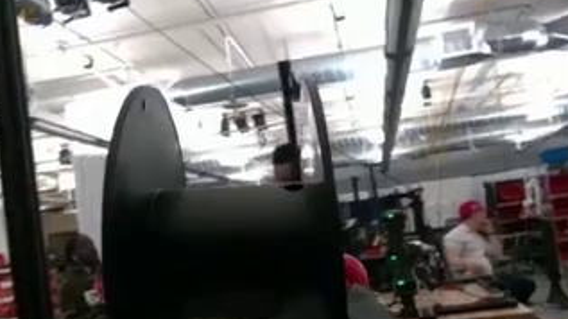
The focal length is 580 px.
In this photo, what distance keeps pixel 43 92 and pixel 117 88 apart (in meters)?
0.650

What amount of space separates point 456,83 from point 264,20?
6.499 ft

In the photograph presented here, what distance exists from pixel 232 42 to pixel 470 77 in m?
2.272

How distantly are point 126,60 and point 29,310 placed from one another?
4776mm

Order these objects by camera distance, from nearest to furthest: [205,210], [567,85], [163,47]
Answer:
[205,210] < [163,47] < [567,85]

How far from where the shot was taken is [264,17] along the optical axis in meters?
4.788

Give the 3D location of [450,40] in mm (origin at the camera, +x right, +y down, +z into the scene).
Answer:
(1479, -1048, 5321)

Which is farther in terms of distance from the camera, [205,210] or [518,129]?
[518,129]

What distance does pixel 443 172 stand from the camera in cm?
557.4

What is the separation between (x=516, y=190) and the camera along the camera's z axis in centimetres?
560.4

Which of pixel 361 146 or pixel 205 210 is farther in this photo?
pixel 361 146

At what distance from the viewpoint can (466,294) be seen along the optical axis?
2.421m

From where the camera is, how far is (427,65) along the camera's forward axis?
5.442 m

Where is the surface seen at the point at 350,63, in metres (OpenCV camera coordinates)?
(0.605, -0.868, 5.463)

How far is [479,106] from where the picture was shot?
561.8 cm

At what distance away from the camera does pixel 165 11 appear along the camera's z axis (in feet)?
15.084

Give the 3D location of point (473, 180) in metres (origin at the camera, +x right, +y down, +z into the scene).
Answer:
(1.797, 0.202, 5.541)

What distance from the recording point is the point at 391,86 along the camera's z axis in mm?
5219

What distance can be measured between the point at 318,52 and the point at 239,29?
0.869m

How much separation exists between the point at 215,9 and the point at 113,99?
4.793 ft

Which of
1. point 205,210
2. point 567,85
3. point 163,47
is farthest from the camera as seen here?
point 567,85

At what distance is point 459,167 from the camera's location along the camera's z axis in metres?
5.601
